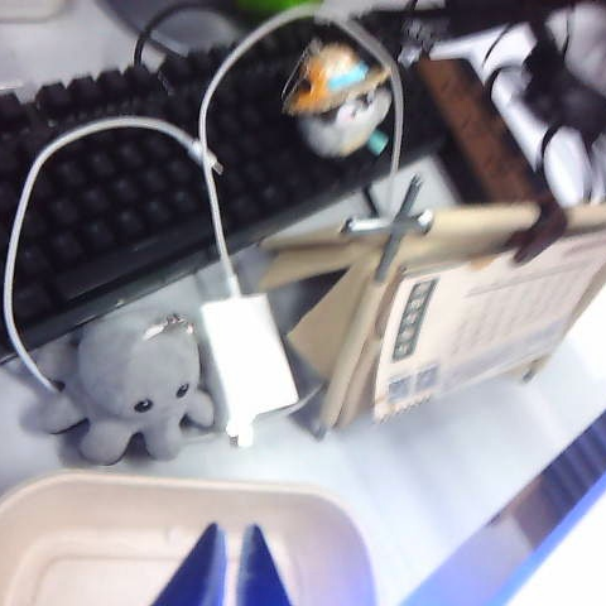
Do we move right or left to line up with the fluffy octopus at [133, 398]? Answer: Left
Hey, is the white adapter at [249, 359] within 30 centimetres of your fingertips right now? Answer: Yes
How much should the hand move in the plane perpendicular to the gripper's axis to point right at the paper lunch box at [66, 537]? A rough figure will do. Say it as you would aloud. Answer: Ten centimetres left, then fifteen centimetres down
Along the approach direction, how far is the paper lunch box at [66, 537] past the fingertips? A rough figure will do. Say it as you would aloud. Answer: Twelve centimetres
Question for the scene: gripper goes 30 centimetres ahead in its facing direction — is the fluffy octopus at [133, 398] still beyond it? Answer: No
